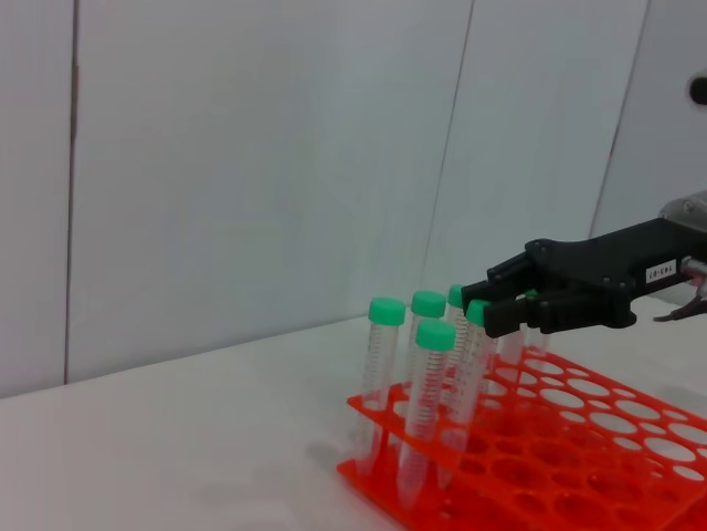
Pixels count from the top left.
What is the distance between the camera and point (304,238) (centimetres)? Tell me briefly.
It's 59.9 centimeters away.
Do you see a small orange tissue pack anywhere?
no
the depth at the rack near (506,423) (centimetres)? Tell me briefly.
The rack near (506,423) sits about 40.5 centimeters away.
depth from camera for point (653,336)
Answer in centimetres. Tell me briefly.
Around 76.6 centimeters.
